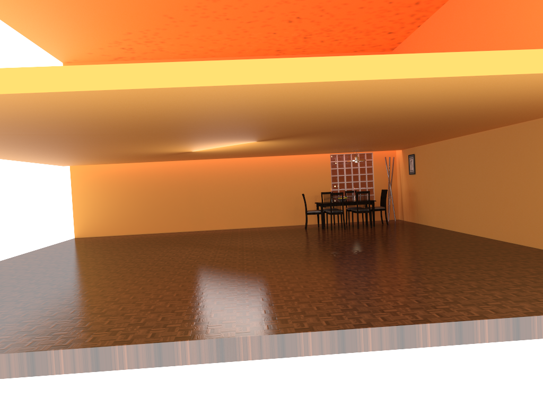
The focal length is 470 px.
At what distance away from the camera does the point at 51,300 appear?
15.3 feet

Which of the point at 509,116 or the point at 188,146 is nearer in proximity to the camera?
the point at 509,116

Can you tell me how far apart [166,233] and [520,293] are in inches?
337

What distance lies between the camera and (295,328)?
11.0 ft

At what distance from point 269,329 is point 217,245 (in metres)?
5.24

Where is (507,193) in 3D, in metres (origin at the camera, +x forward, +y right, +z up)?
(6.94, 3.48, 0.15)

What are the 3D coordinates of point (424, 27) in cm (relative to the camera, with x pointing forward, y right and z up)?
(961, 313, 360)

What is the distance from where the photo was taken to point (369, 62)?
10.5 ft

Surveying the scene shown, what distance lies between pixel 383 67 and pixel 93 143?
4.48m

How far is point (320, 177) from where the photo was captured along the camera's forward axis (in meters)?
11.7

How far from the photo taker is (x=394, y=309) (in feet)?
12.1

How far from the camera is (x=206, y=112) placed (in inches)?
166

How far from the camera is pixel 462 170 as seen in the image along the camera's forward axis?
832 cm

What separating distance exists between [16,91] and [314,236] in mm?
6612

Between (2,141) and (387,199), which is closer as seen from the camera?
(2,141)

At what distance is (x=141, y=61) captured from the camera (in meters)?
11.3

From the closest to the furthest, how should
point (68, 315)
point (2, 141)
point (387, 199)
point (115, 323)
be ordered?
point (115, 323) → point (68, 315) → point (2, 141) → point (387, 199)

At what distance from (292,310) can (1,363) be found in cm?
210

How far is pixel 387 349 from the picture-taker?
3.29 metres

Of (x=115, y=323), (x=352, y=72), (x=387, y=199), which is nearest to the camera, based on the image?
(x=352, y=72)

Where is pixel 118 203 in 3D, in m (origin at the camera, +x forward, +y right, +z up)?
(11.40, -3.71, 0.01)

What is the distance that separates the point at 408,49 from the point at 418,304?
27.0 ft

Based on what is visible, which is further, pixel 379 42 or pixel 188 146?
pixel 379 42
